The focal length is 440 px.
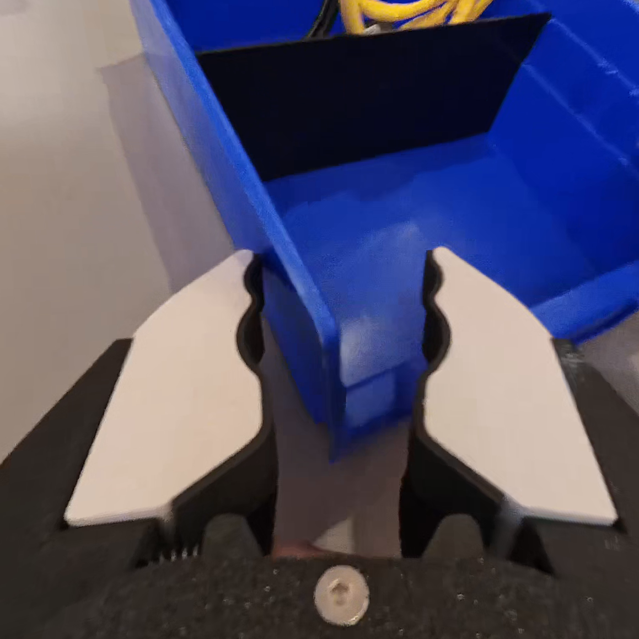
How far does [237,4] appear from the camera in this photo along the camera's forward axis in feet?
0.886

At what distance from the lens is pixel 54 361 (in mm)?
184

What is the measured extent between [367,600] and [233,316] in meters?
0.062

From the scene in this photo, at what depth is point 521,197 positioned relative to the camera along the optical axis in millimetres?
257

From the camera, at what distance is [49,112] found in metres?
0.245

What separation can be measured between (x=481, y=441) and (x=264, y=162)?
0.193 meters

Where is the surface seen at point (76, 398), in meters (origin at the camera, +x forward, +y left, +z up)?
(0.082, 0.042, -0.013)

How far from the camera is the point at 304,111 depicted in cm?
20.7

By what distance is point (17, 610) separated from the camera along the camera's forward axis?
0.057 meters

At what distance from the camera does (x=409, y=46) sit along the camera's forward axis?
199mm

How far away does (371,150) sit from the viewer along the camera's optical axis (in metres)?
0.251

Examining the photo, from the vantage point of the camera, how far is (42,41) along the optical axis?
10.71 inches

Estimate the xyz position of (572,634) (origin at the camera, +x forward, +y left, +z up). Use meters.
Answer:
(0.047, -0.026, -0.032)

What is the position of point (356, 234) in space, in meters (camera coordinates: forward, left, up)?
(0.229, -0.021, 0.047)
